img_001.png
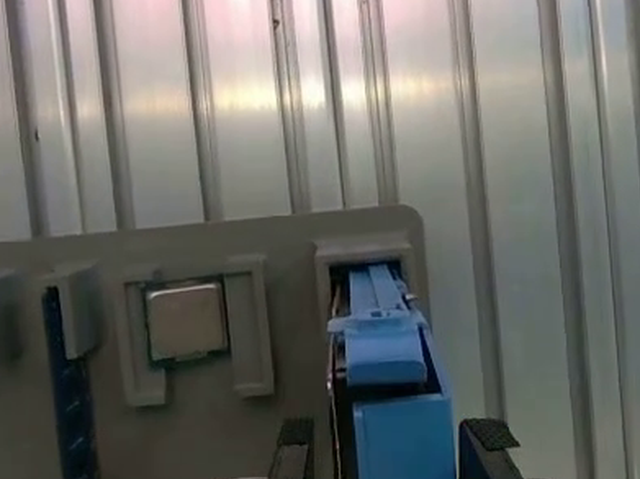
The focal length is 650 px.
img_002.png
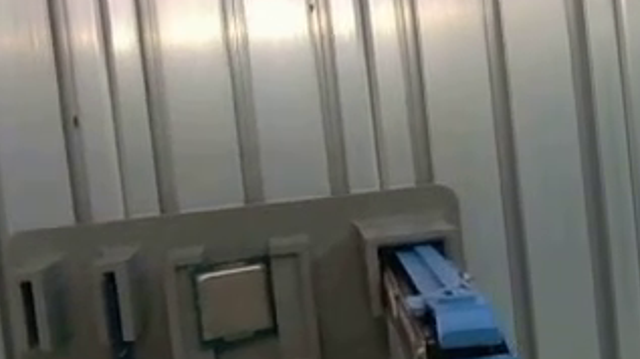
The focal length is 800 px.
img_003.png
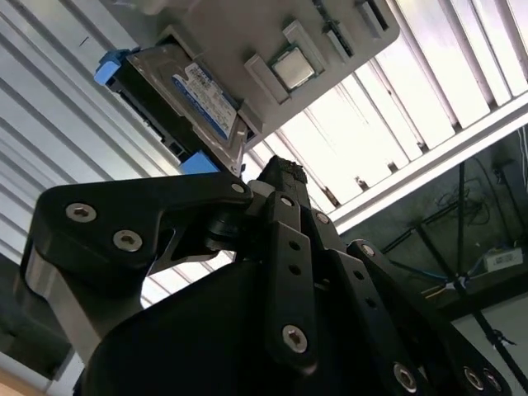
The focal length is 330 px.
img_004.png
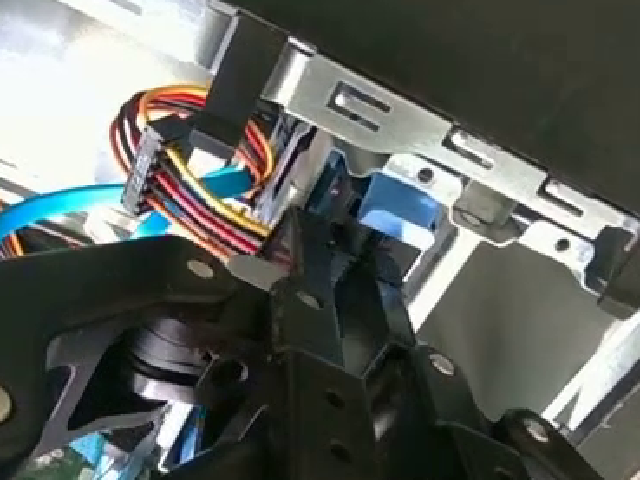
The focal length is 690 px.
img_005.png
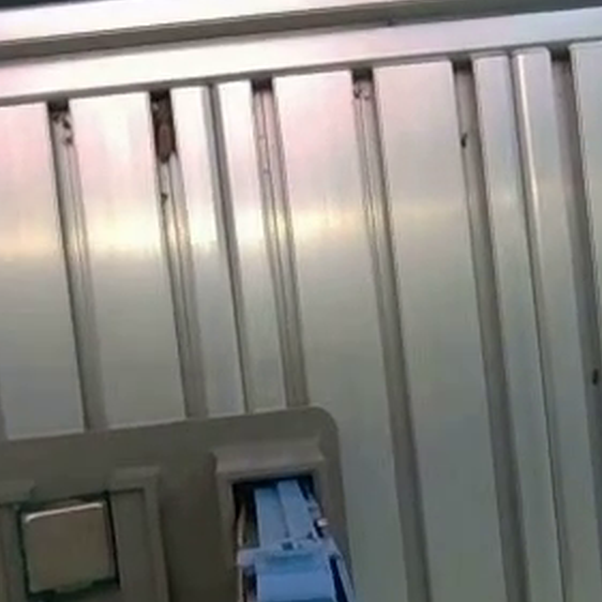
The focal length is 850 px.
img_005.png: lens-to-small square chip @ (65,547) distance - 32 cm
